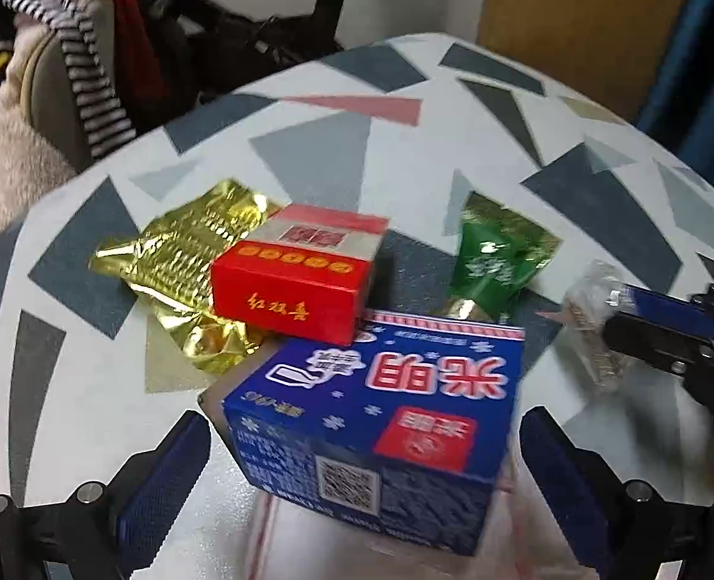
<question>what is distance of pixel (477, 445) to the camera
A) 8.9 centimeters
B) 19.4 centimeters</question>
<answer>A)</answer>
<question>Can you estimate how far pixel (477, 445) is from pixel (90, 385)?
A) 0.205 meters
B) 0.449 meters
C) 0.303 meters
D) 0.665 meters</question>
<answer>A)</answer>
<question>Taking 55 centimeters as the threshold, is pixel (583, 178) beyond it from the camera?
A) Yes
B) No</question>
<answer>B)</answer>
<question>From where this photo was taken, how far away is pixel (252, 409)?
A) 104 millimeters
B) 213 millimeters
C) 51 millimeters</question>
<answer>A)</answer>
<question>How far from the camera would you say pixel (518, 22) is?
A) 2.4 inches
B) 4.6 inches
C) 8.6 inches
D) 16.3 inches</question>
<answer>D)</answer>
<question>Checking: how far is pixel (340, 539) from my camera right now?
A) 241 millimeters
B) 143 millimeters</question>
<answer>B)</answer>
